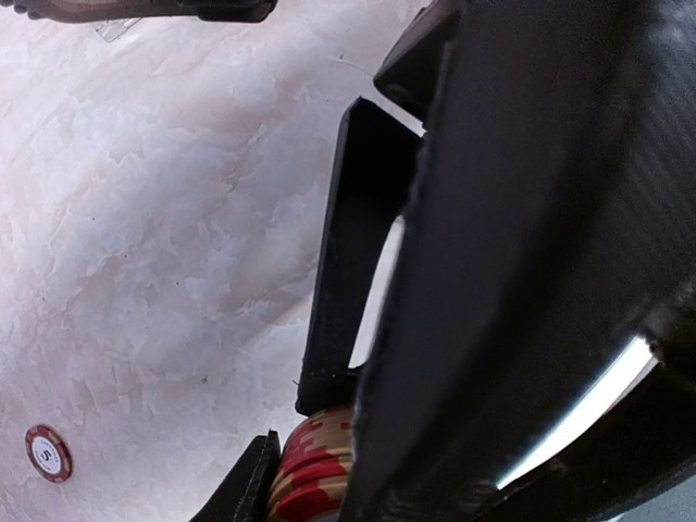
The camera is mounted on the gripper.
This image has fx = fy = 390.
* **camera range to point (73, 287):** 18 centimeters
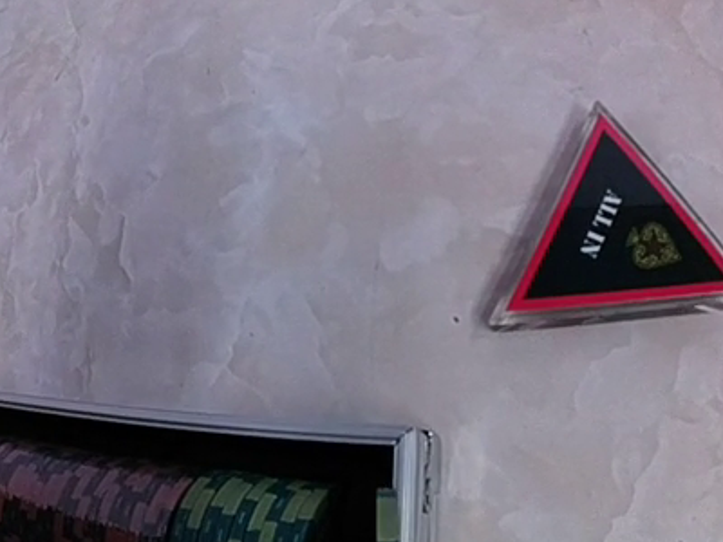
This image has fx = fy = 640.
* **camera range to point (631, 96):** 17 centimeters
